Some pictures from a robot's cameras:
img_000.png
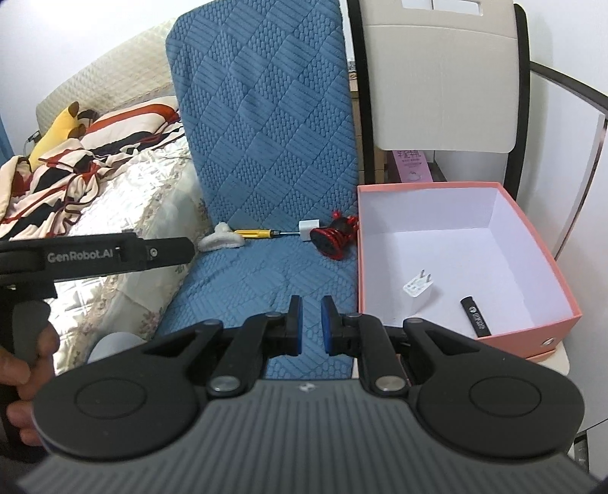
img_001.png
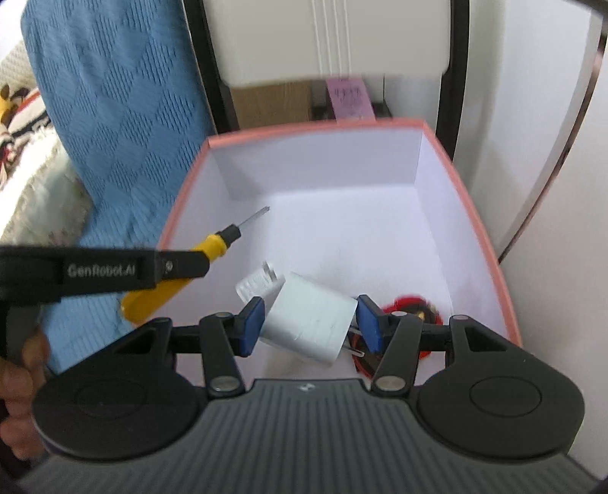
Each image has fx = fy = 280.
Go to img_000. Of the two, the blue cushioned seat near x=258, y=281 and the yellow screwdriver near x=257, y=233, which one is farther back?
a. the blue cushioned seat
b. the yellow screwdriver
b
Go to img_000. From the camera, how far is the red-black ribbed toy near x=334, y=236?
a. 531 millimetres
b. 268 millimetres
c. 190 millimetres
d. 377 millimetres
a
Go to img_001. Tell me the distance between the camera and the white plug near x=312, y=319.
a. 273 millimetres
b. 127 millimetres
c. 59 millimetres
b
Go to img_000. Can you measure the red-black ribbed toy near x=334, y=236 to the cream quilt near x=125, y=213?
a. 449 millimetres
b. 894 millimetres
a
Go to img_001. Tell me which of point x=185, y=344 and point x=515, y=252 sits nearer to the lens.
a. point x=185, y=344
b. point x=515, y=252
a
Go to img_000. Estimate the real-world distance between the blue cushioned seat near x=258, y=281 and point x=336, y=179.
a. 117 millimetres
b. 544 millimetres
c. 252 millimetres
c
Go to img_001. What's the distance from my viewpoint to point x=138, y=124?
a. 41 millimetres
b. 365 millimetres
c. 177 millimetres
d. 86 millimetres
b
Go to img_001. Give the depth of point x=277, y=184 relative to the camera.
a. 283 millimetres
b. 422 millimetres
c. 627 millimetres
b
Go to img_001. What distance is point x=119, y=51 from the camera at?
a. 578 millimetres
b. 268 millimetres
b
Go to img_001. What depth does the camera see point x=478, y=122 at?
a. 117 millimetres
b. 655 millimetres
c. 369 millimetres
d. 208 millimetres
c
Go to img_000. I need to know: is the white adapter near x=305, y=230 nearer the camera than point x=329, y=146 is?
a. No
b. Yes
a
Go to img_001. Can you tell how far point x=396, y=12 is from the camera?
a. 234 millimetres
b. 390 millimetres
a
